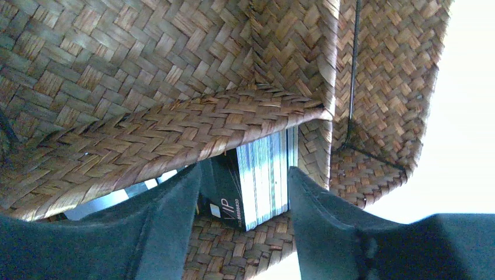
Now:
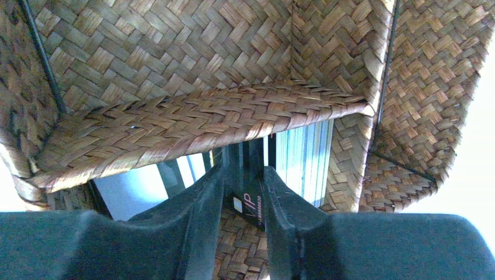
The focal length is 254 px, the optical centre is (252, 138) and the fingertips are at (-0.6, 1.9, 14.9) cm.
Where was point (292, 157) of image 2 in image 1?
[259, 166]
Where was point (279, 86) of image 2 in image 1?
[243, 92]
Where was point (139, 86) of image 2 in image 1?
[96, 105]
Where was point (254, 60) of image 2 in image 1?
[215, 68]
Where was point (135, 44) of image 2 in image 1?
[85, 63]
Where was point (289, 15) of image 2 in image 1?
[247, 19]
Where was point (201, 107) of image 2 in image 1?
[160, 124]
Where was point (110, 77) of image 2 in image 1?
[62, 100]
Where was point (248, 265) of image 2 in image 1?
[223, 274]
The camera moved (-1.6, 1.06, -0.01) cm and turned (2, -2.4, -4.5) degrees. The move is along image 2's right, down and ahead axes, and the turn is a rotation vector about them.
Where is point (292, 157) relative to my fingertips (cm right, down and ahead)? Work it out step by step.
In image 1: (259, 166)
Lens distortion: small
Corrected for the turn = (259, 166) rotated by (-2, 2.4, 4.5) degrees = (267, 176)
Shift in x = 267 - 292 = -25 px
Pixels from centre = 267 - 252 = 15 px
Depth = (focal length * move right - pixels from centre * move ahead) / shift = (254 * (-1.6) - 15 * (-0.01)) / (-25) = (-406.4 - (-0.15)) / (-25) = -406.25 / (-25) = 16.2 cm
Right of the camera = (x - centre x) * depth / focal length = (292 - 252) * 16.2 / 254 = 2.6 cm
Down from the camera = (y - centre y) * depth / focal length = (157 - 138) * 16.2 / 254 = 1.2 cm
Offset = (right, down, depth) - fingertips = (2.6, 1.2, 16.2) - (-0.6, 1.9, 14.9) = (3.2, -0.7, 1.3) cm
Between the fingers? maybe
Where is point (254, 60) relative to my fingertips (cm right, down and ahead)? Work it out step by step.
In image 1: (215, 68)
Lens distortion: small
Corrected for the turn = (215, 68) rotated by (-2, 2.4, 4.5) degrees = (231, 76)
Shift in x = 231 - 254 = -23 px
Pixels from centre = 231 - 252 = -21 px
Depth = (focal length * move right - pixels from centre * move ahead) / shift = (254 * (-1.6) - (-21) * (-0.01)) / (-23) = (-406.4 - 0.21) / (-23) = -406.61 / (-23) = 17.7 cm
Right of the camera = (x - centre x) * depth / focal length = (254 - 252) * 17.7 / 254 = 0.1 cm
Down from the camera = (y - centre y) * depth / focal length = (60 - 138) * 17.7 / 254 = -5.4 cm
Offset = (right, down, depth) - fingertips = (0.1, -5.4, 17.7) - (-0.6, 1.9, 14.9) = (0.7, -7.3, 2.8) cm
Between the fingers? no
